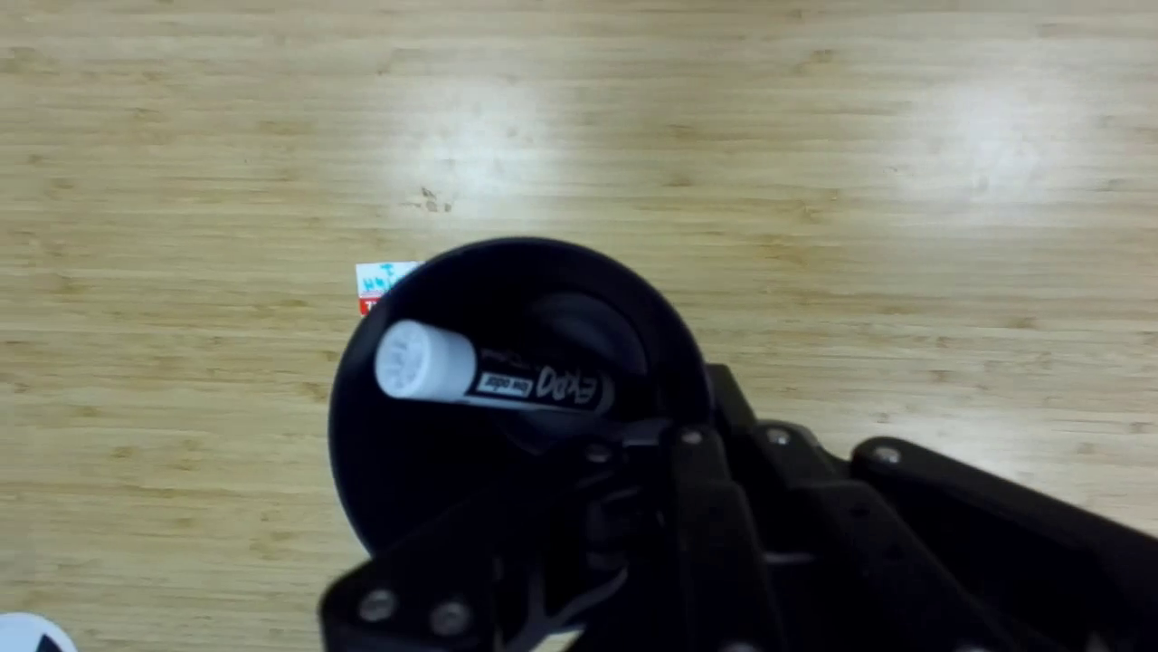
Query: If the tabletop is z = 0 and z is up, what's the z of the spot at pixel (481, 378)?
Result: 29.4 centimeters
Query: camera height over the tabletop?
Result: 46.0 centimeters
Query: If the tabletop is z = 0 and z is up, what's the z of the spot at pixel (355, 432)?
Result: 29.8 centimeters
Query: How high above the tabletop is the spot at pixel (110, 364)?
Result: 0.0 centimeters
